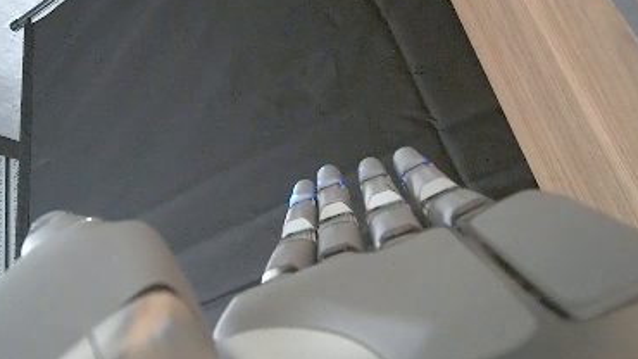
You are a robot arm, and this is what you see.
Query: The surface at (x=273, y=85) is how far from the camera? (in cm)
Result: About 60.2cm
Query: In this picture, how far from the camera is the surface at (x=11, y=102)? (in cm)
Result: About 123.3cm
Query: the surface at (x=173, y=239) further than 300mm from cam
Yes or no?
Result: Yes
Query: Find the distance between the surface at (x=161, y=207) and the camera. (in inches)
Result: About 23.7in
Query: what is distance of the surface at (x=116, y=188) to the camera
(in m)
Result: About 0.640m
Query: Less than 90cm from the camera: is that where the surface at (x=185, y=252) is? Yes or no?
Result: Yes
